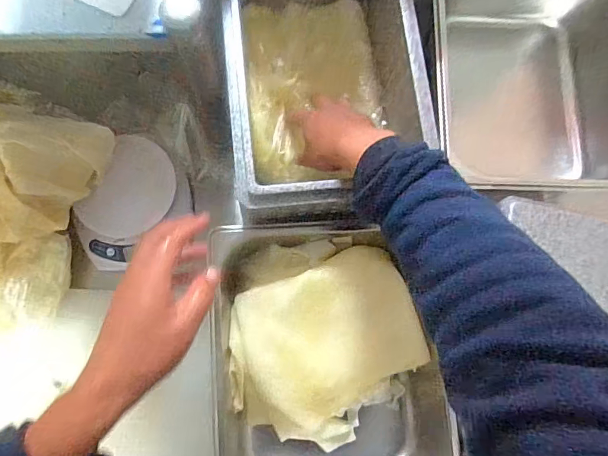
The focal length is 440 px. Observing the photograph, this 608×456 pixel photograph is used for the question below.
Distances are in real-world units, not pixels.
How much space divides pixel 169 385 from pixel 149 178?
0.928 ft

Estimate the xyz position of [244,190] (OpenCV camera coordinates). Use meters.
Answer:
(-0.063, -0.039, 0.463)

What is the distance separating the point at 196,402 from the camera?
23.72 inches

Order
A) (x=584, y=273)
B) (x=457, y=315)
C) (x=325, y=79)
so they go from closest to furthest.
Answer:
(x=457, y=315) → (x=584, y=273) → (x=325, y=79)

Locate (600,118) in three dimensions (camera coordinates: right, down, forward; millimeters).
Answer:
(424, -157, 664)

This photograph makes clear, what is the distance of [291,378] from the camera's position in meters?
0.523

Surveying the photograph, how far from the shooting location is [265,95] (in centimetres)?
56.4

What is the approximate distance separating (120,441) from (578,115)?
784 millimetres

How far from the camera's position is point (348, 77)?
59.4 centimetres

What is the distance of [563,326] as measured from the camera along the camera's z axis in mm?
291

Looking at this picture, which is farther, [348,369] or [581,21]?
[581,21]

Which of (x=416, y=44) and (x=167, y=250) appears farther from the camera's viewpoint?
(x=416, y=44)

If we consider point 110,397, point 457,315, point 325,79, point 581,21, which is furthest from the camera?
point 581,21

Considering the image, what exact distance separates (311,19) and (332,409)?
0.512 metres

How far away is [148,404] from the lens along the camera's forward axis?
1.919ft

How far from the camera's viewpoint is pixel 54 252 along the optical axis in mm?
536

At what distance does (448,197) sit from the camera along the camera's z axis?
0.362m

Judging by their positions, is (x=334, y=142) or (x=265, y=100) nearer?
(x=334, y=142)

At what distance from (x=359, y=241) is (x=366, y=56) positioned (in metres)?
0.251

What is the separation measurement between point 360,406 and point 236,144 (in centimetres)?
36.4

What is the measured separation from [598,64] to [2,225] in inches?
31.78

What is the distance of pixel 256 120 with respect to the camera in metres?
0.545

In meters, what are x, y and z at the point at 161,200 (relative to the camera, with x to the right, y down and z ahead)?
(-0.191, -0.037, 0.580)
